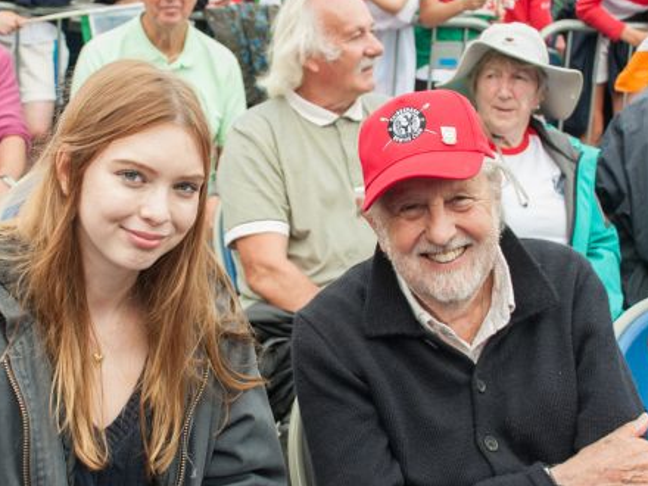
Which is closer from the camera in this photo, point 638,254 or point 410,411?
point 410,411

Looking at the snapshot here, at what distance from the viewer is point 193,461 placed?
2325 mm

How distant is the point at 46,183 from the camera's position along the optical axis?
2.33m

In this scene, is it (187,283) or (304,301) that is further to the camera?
(304,301)

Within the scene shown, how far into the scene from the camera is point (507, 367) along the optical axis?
8.14 feet

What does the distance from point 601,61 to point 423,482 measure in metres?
4.67

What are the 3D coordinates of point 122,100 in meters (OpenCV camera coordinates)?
(-0.40, -0.28, 2.28)

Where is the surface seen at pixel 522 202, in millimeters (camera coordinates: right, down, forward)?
(704, -144, 4114)

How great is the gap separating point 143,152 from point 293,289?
5.06ft

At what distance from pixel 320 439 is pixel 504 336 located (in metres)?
0.46

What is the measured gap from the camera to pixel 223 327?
248cm

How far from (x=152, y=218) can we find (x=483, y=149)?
777mm

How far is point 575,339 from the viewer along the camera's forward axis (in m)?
2.52

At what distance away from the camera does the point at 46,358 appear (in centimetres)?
222

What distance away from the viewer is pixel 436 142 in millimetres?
2518

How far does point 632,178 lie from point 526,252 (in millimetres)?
1822

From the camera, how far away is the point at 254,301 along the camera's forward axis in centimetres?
390

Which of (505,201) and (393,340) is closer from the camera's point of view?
(393,340)

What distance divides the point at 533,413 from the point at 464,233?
0.42 m

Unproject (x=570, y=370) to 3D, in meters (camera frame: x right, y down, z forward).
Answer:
(0.53, 0.27, 2.48)

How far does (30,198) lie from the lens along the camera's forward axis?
2401 millimetres
